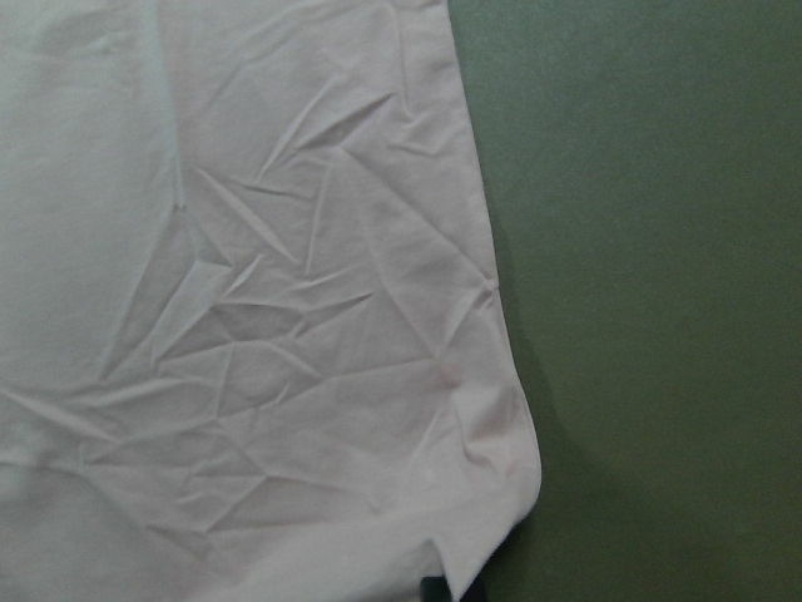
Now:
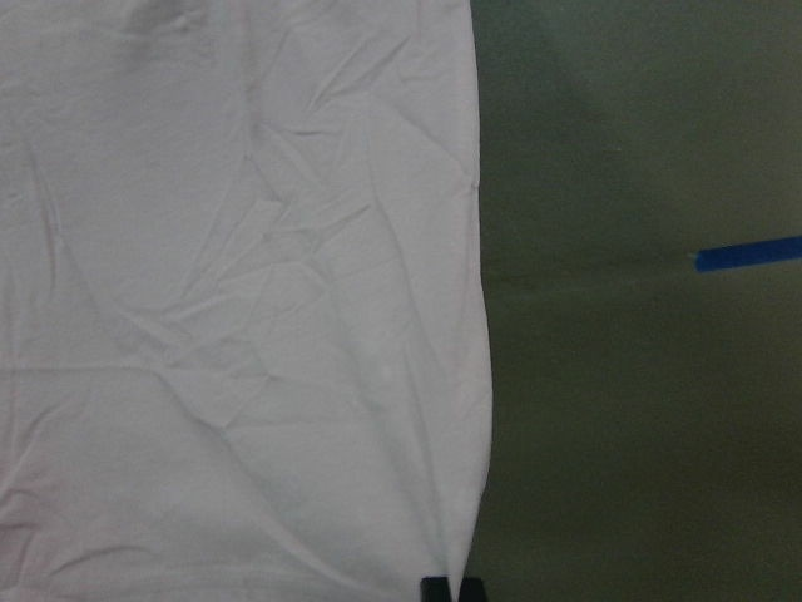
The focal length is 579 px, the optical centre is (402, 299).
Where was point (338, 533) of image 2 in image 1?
out of view
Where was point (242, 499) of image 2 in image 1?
out of view
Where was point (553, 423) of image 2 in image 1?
out of view
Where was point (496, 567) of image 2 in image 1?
out of view
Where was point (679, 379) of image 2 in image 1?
out of view
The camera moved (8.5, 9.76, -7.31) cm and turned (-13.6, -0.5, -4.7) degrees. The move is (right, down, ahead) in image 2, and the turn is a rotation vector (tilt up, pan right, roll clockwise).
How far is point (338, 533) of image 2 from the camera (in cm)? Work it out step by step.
Match in image 1: out of view, so can't triangulate
Depth by eye ≈ 21.9 cm
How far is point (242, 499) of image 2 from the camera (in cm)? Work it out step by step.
Match in image 1: out of view, so can't triangulate
Depth by eye ≈ 24.4 cm
